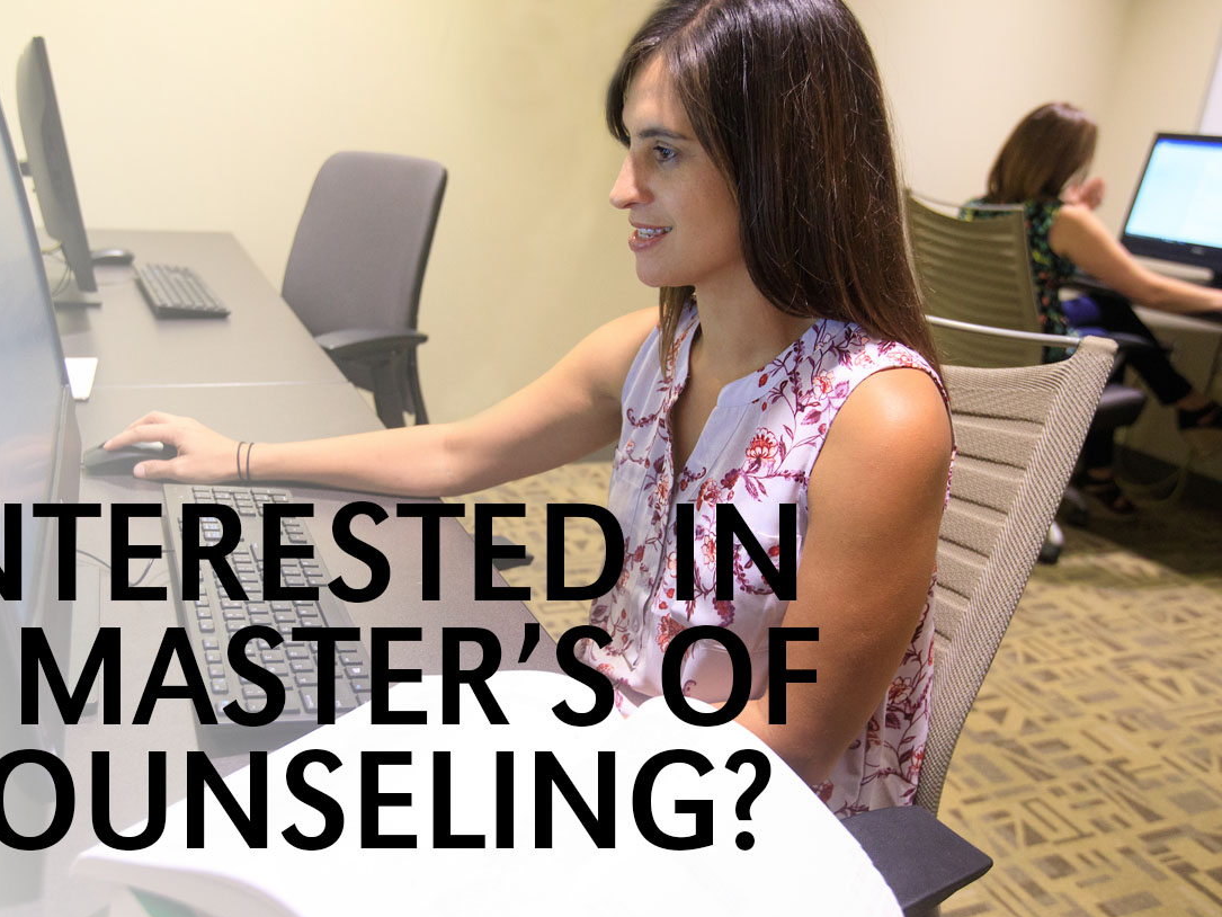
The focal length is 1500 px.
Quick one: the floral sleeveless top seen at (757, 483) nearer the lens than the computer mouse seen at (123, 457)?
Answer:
yes
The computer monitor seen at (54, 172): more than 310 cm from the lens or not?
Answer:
no
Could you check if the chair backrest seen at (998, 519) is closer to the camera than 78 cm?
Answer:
no
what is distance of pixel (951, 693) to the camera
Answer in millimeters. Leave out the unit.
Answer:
1362
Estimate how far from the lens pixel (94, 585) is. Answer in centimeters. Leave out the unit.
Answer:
131.1
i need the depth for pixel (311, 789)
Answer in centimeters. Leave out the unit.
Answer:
88.9
